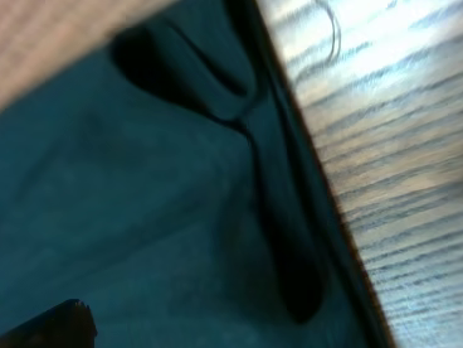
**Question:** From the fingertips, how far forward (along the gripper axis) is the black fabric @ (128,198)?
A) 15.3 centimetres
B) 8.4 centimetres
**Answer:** B

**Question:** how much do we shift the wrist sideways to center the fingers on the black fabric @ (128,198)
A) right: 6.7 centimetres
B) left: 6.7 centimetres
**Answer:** B

